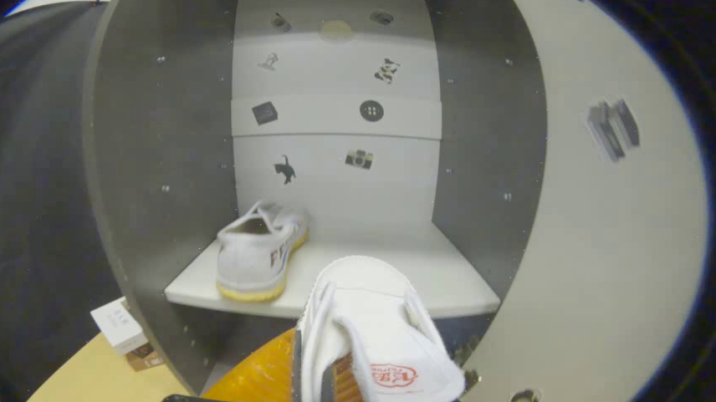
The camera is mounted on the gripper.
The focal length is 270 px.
I want to know how far point <517, 189> is from the camera. Round it. Tell me briefly. Answer: In camera coordinates, point <517, 189> has a depth of 0.24m.
Please report the distance between the lens and point <248, 129>. Round it. Tell me briefly. Answer: Point <248, 129> is at a depth of 0.42m.
Let me check the distance from point <517, 189> to point <111, 379>. Round it. Tell me briefly. Answer: The 3D distance between point <517, 189> and point <111, 379> comes to 0.79m.
Has point <111, 379> got more than 0.2m of space between it and the camera? Answer: yes
Estimate the real-world distance between point <212, 337> and point <451, 271>. Round it. Tell me briefly. Answer: Straight-line distance, point <212, 337> to point <451, 271>: 0.35m.
From the camera, how far is point <212, 337>? Round it. Tell me briefly. Answer: The camera is separated from point <212, 337> by 0.31m.
Depth estimate for point <205, 41>, please. Round it. Tell me briefly. Answer: Seen from the camera, point <205, 41> lies at a depth of 0.29m.
